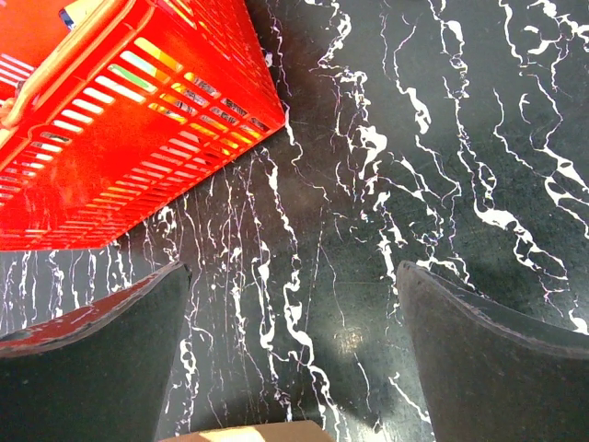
> fingers to the red basket seen at 156,91 how far
A rough figure will do.
228 mm.
